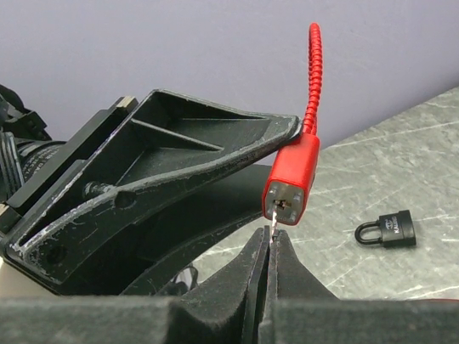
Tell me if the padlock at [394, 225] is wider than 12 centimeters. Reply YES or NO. NO
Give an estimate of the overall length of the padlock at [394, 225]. 8.8 centimeters
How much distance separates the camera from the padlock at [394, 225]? 55.4 centimeters
